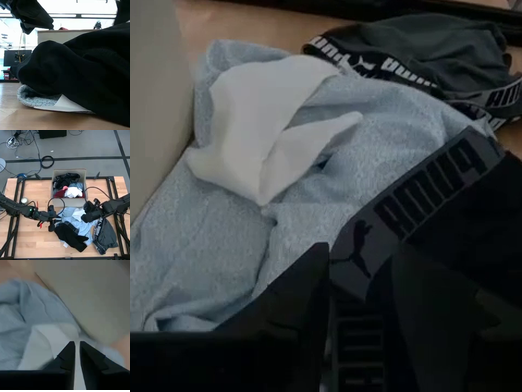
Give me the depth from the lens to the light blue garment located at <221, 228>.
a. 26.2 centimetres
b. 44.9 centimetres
a.
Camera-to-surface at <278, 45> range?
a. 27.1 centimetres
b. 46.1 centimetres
b.
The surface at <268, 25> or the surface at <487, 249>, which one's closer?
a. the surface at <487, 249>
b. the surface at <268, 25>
a.
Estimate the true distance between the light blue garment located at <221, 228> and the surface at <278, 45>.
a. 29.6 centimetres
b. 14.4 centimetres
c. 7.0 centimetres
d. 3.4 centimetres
a.
